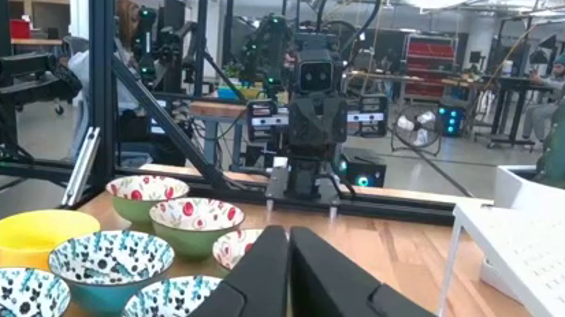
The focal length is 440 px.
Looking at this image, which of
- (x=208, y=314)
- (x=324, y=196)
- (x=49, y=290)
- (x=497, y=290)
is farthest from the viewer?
(x=324, y=196)

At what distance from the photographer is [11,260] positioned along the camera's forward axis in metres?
0.46

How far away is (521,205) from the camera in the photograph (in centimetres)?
56.0

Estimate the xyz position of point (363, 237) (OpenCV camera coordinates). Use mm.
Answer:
(132, 131, 746)

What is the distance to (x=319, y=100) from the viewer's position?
610 millimetres

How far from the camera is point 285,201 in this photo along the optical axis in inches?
32.84

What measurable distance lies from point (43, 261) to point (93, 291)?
99mm

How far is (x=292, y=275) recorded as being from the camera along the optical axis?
0.09 m

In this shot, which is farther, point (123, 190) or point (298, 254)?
point (123, 190)

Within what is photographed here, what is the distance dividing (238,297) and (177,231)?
518mm

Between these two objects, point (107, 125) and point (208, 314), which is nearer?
point (208, 314)

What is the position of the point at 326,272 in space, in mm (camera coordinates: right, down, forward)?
(8, 20, 79)

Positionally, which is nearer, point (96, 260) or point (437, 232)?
point (96, 260)

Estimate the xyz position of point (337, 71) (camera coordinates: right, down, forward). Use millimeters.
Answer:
(72, -116, 614)

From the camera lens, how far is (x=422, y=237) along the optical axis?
771 millimetres

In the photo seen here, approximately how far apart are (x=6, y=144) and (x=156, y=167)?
12.61 inches

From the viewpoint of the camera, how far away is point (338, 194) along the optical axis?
34.58 inches

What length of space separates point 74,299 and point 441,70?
15.393 ft

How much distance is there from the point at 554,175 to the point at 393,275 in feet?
0.76

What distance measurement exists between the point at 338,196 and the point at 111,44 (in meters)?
0.53

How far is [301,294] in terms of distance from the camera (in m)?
0.09

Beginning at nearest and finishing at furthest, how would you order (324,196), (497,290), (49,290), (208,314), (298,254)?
1. (208,314)
2. (298,254)
3. (49,290)
4. (497,290)
5. (324,196)

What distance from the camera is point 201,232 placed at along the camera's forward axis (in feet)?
1.84
